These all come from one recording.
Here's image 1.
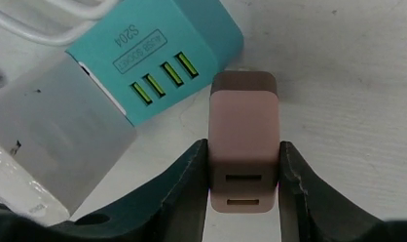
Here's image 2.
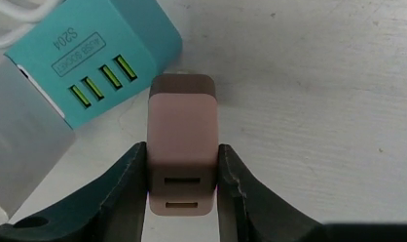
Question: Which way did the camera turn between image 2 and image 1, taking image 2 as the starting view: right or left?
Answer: Left.

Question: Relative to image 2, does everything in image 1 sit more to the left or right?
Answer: Right.

